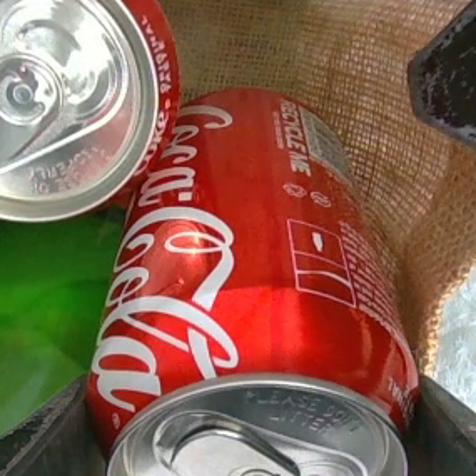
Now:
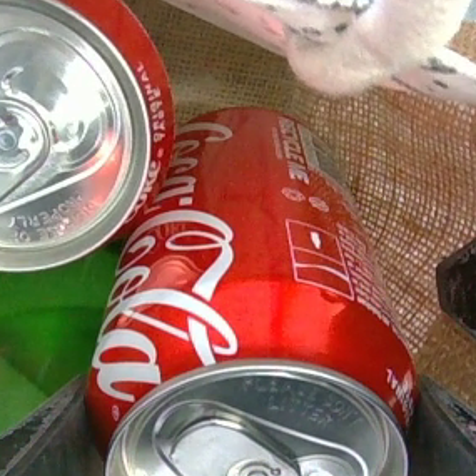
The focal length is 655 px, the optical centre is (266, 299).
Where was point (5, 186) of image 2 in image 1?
[23, 139]
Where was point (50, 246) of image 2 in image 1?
[68, 197]
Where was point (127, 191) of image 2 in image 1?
[137, 141]
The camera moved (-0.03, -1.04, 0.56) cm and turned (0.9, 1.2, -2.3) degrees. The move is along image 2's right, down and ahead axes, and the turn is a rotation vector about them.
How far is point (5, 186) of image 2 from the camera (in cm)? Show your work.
In image 1: (23, 139)
Lens distortion: small
With the camera's turn undone = (23, 139) rotated by (-0.9, -1.2, 2.3) degrees = (15, 139)
Shift in y = 139 - 186 = -47 px
Pixels from centre = 139 - 299 = -160 px
Depth = (focal length * move down - pixels from centre * move ahead) / shift = (655 * (-1.04) - (-160) * 0.56) / (-47) = (-681.2 - (-89.6)) / (-47) = -591.6 / (-47) = 12.6 cm
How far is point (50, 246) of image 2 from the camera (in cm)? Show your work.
In image 1: (68, 197)
Lens distortion: small
With the camera's turn undone = (68, 197) rotated by (-0.9, -1.2, 2.3) degrees = (58, 199)
Shift in y = 199 - 246 = -47 px
Pixels from centre = 199 - 299 = -100 px
Depth = (focal length * move down - pixels from centre * move ahead) / shift = (655 * (-1.04) - (-100) * 0.56) / (-47) = (-681.2 - (-56)) / (-47) = -625.2 / (-47) = 13.3 cm
